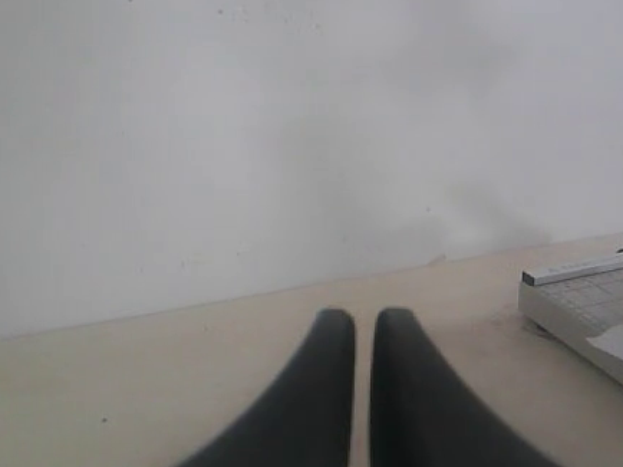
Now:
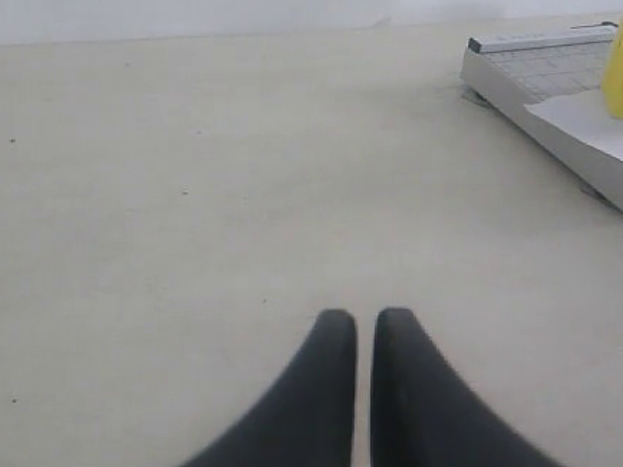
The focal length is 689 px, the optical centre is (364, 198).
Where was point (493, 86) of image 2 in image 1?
[551, 318]
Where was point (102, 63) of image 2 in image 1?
[184, 331]
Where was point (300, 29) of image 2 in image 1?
[362, 275]
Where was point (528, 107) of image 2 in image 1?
[590, 340]
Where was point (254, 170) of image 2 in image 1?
hidden
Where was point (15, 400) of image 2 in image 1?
out of view
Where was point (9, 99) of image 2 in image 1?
[102, 377]
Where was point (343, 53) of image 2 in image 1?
[404, 295]
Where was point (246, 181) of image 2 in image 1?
hidden
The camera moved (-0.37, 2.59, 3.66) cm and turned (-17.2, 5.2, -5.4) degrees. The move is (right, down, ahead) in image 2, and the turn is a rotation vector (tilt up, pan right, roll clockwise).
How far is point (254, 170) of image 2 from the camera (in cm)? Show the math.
Same point in image 1: hidden, so can't triangulate
Depth by eye ~ 48.5 cm
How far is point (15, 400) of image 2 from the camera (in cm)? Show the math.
Same point in image 1: out of view, so can't triangulate
Depth by eye ~ 31.4 cm
